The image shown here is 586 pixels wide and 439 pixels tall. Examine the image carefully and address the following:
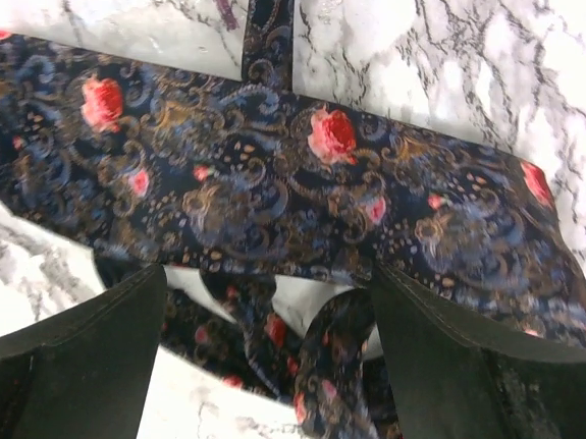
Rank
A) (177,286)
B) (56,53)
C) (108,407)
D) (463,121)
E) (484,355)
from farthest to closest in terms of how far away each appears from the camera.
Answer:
(177,286) > (463,121) > (56,53) > (108,407) > (484,355)

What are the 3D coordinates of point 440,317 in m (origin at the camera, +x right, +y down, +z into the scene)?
(0.033, 0.022, 0.091)

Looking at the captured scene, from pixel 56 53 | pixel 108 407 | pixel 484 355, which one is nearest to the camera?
pixel 484 355

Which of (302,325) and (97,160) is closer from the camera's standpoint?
(97,160)

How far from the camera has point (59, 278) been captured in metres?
0.211

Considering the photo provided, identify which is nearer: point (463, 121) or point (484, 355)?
point (484, 355)

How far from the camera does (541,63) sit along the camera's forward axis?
155 millimetres

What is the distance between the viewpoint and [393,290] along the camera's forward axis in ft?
0.376

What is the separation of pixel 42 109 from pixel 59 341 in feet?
0.354

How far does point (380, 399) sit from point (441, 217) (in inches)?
3.36

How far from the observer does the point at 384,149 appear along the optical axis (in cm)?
14.7

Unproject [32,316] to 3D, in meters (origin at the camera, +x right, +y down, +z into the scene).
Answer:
(-0.150, 0.056, 0.225)

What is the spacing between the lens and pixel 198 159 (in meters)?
0.138

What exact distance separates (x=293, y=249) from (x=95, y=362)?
74mm

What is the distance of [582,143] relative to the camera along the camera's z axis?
6.64 inches

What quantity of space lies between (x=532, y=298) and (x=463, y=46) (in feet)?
0.318

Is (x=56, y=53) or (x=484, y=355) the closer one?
(x=484, y=355)

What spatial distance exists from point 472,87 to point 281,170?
85 mm

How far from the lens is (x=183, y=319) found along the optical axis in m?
0.204

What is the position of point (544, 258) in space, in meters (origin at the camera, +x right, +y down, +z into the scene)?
(0.091, 0.014, 0.145)

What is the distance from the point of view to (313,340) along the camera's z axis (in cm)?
20.4

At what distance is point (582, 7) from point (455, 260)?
10.3 centimetres

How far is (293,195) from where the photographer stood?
143 millimetres
